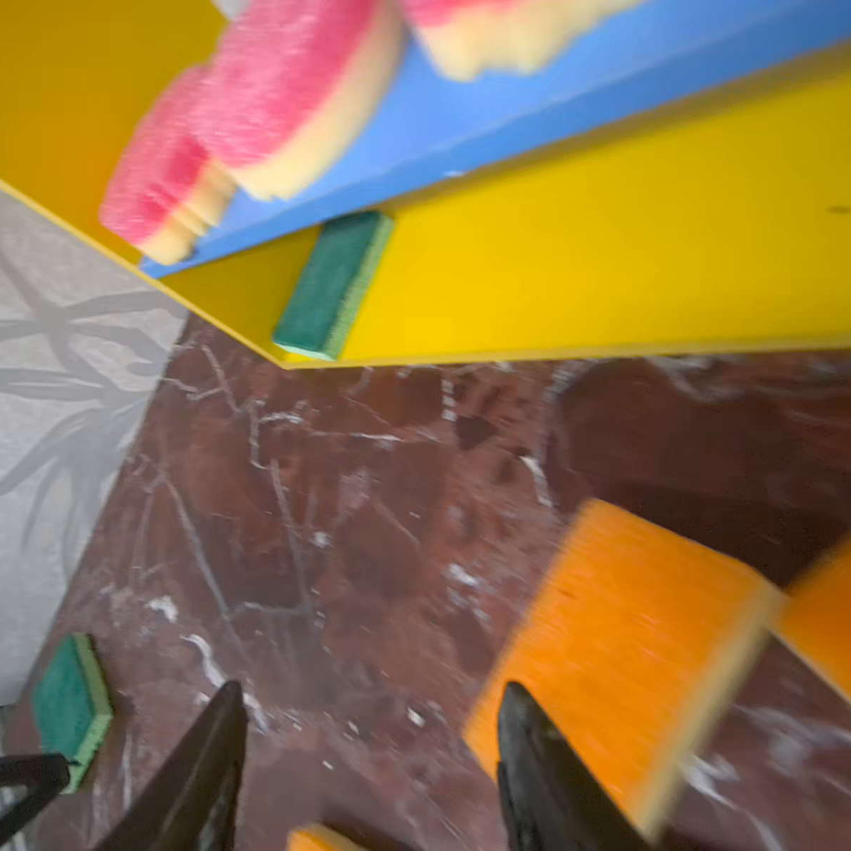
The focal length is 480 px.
compared to the green sponge at pixel (313,323), the blue board at pixel (668,48) is more to the right in this shot.
To line up with the orange rectangular sponge at pixel (640,636), the gripper should sidestep right.
Sliding the blue board at pixel (668,48) over to the orange rectangular sponge at pixel (640,636) would move it in the image in this vertical direction: down.
In image terms, the vertical direction the green sponge at pixel (313,323) must move to reach the orange rectangular sponge at pixel (640,636) is down.
